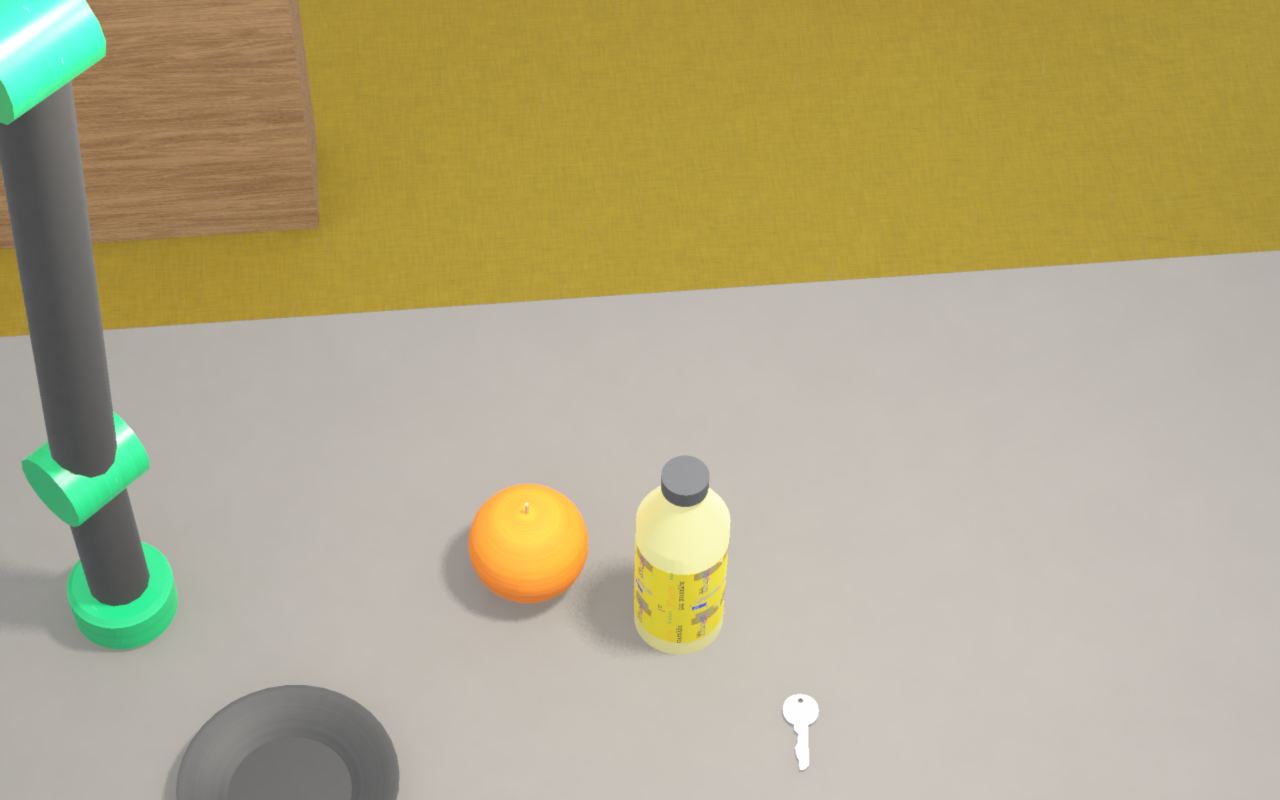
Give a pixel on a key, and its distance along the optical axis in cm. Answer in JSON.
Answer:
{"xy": [801, 723], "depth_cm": 165.1}

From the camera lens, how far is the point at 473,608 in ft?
5.59

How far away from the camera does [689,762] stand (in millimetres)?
1637

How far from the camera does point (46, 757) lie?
1.63 m

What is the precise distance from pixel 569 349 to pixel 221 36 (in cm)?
109.2

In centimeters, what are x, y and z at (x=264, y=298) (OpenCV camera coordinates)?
(-44.4, -12.0, 299.5)

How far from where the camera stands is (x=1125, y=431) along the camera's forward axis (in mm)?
1798

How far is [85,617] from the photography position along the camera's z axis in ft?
5.44

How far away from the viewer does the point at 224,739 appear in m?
1.63

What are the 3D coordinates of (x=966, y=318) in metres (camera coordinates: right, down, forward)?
(0.239, -0.060, 1.857)

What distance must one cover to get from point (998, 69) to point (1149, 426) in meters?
1.50

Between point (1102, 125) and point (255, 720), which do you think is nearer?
point (255, 720)

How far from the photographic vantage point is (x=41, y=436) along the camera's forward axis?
1.78 m

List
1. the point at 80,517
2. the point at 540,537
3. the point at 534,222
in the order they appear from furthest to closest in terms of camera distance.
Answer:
the point at 534,222 → the point at 540,537 → the point at 80,517

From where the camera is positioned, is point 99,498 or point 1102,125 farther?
point 1102,125

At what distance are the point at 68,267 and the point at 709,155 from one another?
1.85m

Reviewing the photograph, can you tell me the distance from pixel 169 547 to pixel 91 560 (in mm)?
115

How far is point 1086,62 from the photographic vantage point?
10.634 ft
